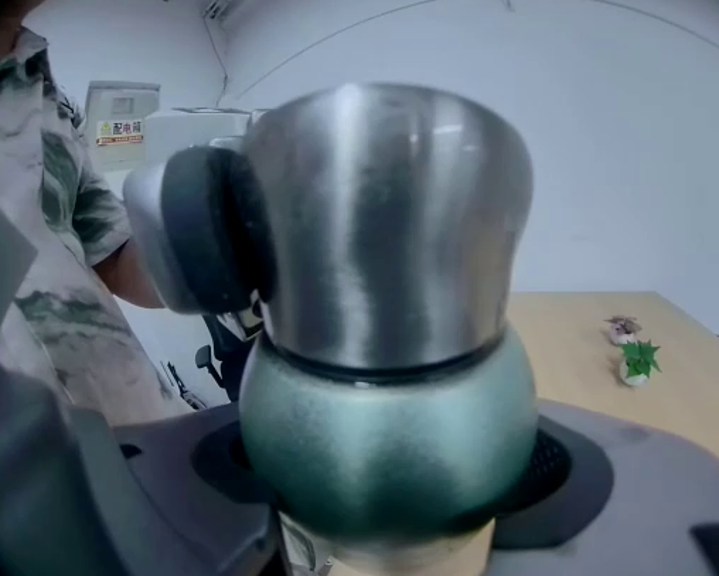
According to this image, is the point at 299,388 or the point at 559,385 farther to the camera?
the point at 559,385

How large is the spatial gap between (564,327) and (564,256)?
356mm

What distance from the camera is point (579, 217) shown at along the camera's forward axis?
0.539 metres

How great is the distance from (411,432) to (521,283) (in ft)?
3.082

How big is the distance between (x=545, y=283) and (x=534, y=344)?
420 millimetres

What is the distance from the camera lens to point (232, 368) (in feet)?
3.932

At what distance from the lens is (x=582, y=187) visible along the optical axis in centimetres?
50.1

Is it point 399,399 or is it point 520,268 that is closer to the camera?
point 399,399

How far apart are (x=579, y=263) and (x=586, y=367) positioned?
535mm

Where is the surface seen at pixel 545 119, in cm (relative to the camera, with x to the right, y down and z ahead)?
(66.0, -64.8, 49.3)

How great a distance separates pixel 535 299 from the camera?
2.124ft

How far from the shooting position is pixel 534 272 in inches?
27.16

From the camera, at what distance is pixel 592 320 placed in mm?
427

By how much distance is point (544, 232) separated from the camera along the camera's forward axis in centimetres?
63.1

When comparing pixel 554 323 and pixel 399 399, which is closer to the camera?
pixel 399 399

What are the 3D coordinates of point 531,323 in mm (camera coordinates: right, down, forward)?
(519, 107, 520)

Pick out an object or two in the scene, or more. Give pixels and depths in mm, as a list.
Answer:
- green travel cup [388,409]: 57 mm

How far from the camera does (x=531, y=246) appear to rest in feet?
2.208
